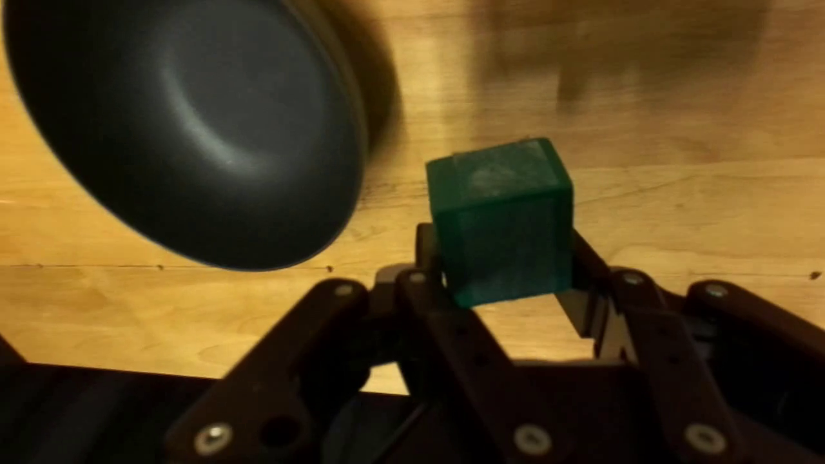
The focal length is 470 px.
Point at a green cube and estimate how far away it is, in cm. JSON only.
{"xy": [506, 225], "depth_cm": 13.4}
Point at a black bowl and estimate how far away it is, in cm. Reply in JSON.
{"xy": [219, 154], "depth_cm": 28.7}
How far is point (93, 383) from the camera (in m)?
0.529
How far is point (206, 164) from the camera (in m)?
0.287
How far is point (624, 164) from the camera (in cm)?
25.3
